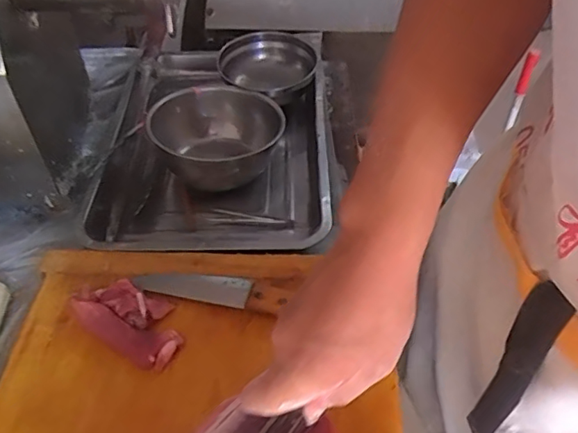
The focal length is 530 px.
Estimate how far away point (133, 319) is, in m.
0.48
